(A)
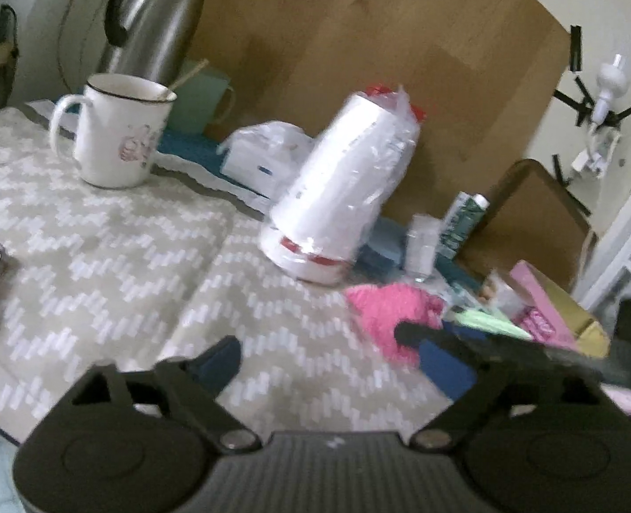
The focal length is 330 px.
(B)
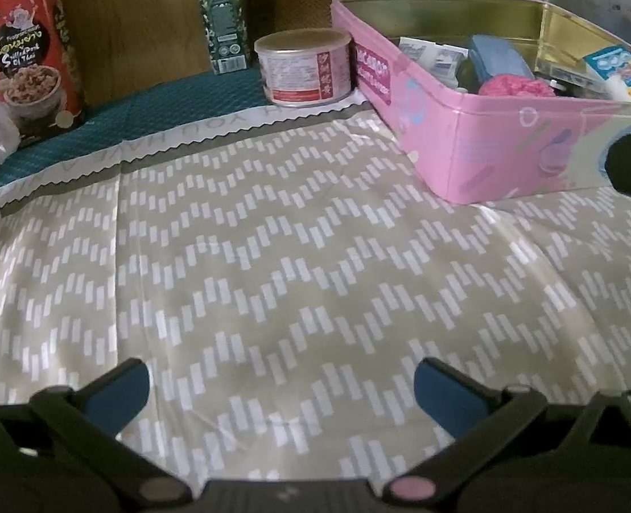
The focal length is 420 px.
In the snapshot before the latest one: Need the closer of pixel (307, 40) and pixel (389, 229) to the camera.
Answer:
pixel (389, 229)
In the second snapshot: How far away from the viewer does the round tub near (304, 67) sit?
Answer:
about 0.312 metres
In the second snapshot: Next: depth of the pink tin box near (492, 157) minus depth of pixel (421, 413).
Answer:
about 0.063 metres
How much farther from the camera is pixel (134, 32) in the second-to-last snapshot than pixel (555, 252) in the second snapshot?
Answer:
0.092 metres
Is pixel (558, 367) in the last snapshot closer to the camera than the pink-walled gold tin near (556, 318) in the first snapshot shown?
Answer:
yep
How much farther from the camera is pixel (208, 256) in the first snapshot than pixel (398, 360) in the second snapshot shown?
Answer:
0.060 metres
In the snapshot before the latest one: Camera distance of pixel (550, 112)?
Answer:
about 0.469 metres
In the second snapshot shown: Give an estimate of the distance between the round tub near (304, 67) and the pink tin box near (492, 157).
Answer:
about 0.173 metres
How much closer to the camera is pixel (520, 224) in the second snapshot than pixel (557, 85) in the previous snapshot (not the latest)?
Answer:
0.223 metres
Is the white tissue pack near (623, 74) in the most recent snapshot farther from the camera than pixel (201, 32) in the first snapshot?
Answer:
nope
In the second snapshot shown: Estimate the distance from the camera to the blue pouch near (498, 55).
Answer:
about 0.327 metres
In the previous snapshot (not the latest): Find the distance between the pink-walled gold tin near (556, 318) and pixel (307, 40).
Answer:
about 0.545 metres
